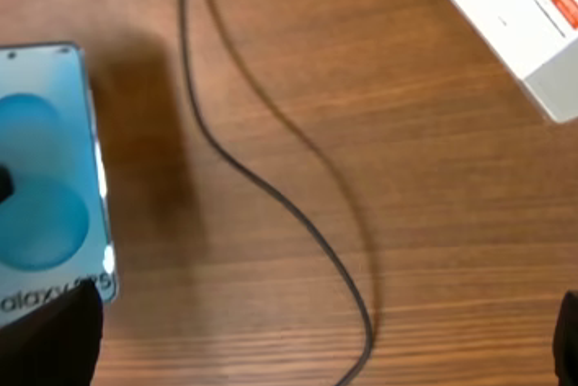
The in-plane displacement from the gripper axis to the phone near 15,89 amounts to 17.0 centimetres to the left and 3.2 centimetres down.
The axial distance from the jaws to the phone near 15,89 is 19.3 centimetres.
